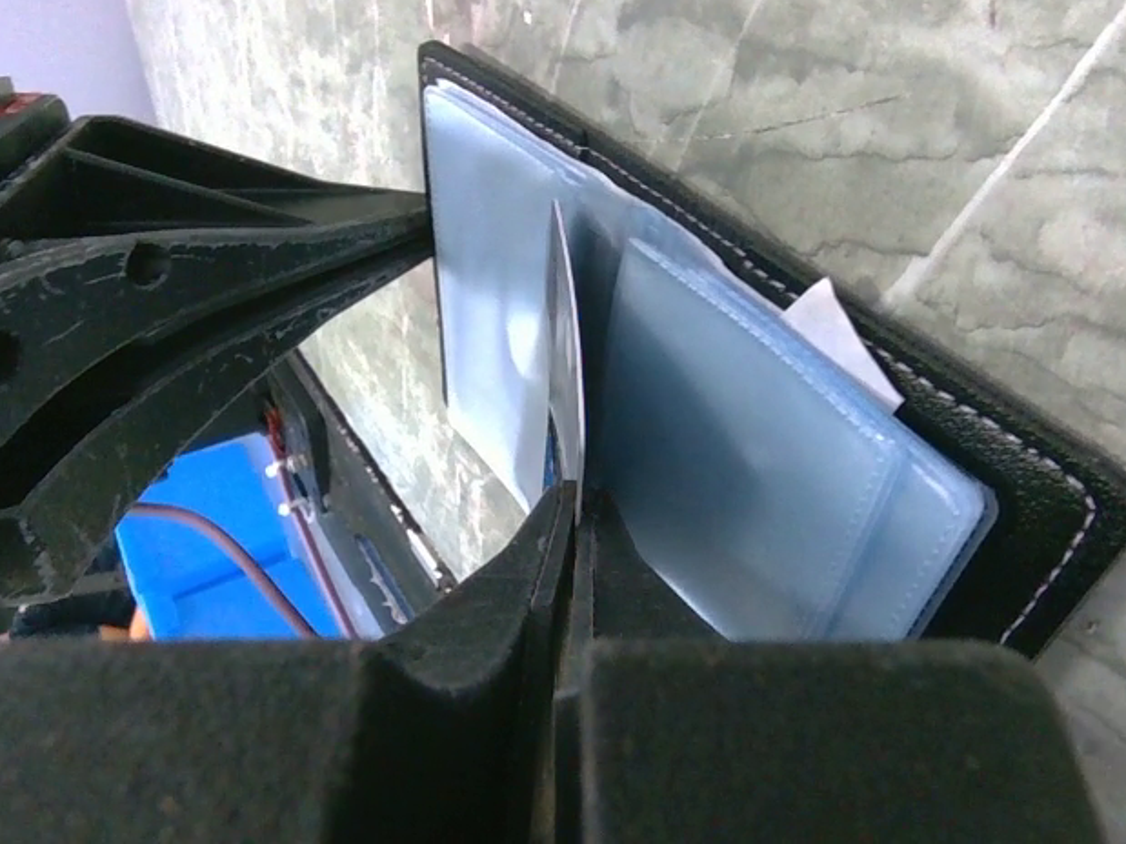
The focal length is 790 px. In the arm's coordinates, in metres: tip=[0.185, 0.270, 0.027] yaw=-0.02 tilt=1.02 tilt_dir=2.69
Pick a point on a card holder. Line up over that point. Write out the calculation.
Card holder: pixel (1065, 526)
Going straight down, the gripper lands at: (656, 473)
Gap right in the picture ≈ 0.075 m
Gap up in the picture ≈ 0.036 m, ignoring height (the point only appears below the landing spot because of the viewpoint)
Picture right, in the arm's axes = (cos(yaw), sin(yaw)) = (cos(-0.02), sin(-0.02)) = (1.000, -0.020)
Picture up, in the arm's axes = (-sin(yaw), cos(yaw)) = (0.020, 1.000)
Move = gap right · picture right + gap up · picture up = 0.075 · (1.000, -0.020) + 0.036 · (0.020, 1.000) = (0.076, 0.034) m
Target = tip + move = (0.185, 0.270) + (0.076, 0.034) = (0.261, 0.304) m
Distance to move = √(0.076² + 0.034²) = 0.083 m
Lined up already (within 0.02 m)? 0.083 ≥ 0.02, so no
